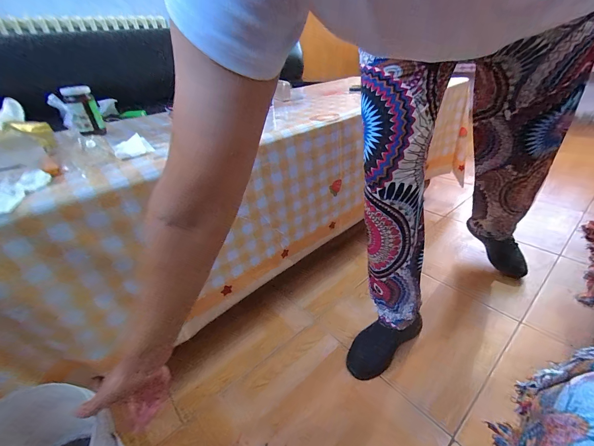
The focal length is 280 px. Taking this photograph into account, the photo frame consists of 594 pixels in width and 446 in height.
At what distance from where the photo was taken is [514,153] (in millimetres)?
611

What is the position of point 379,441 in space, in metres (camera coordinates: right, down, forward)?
(0.166, 0.440, 0.570)

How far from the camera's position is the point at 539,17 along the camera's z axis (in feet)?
0.677

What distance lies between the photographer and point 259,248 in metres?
0.699

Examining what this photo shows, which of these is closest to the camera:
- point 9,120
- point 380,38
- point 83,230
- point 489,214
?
point 380,38

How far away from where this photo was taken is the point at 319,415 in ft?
2.016

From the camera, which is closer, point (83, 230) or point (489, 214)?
point (83, 230)

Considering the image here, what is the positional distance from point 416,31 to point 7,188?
0.569m

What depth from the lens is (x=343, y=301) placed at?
861 millimetres

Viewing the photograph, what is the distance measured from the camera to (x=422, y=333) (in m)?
0.750

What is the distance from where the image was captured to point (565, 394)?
1.051 ft

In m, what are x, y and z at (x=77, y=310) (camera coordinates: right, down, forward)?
(-0.378, 0.151, 0.485)

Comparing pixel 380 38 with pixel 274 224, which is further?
pixel 274 224

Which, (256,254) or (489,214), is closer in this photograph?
(256,254)

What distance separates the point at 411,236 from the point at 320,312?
0.384m

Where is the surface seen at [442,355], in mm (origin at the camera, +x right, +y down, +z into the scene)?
(364, 329, 704)

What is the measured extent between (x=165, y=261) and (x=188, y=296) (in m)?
0.059

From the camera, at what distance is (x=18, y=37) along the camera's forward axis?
114.3cm

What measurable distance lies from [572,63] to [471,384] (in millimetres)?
651

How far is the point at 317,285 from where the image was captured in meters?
0.925

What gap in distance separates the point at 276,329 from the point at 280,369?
0.117m

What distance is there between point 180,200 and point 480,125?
0.645 metres

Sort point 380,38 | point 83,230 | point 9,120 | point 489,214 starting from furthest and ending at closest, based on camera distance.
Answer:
point 489,214
point 9,120
point 83,230
point 380,38
